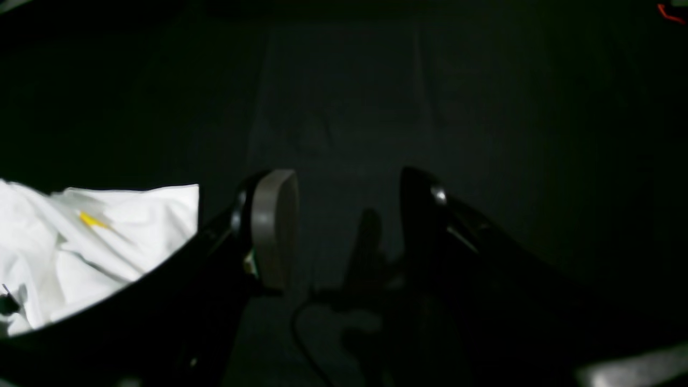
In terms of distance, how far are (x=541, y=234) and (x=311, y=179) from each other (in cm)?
25.4

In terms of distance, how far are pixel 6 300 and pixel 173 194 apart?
0.174 meters

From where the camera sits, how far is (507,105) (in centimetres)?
37.9

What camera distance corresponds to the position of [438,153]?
0.351 metres

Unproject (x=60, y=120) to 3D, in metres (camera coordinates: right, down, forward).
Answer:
(-0.373, -0.096, 0.380)

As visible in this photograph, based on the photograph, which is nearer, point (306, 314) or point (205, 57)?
point (306, 314)

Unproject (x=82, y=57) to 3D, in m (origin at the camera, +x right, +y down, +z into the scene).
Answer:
(-0.385, -0.200, 0.425)

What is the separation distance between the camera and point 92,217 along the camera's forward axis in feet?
0.988

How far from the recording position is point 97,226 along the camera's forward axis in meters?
0.292

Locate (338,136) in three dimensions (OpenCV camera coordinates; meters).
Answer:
(-0.009, -0.070, 0.362)

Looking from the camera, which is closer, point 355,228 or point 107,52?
point 355,228

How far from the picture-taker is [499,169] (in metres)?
0.341

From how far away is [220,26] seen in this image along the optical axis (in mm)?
444

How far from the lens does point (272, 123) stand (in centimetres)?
37.0

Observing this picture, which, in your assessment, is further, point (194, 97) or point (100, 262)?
point (194, 97)

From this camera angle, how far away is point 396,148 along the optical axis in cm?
35.5

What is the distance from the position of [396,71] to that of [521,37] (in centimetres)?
19.9

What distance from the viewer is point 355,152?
35.3cm

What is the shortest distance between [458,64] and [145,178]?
42.7 cm

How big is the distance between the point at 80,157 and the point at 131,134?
64 millimetres

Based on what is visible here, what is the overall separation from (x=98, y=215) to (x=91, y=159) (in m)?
0.092
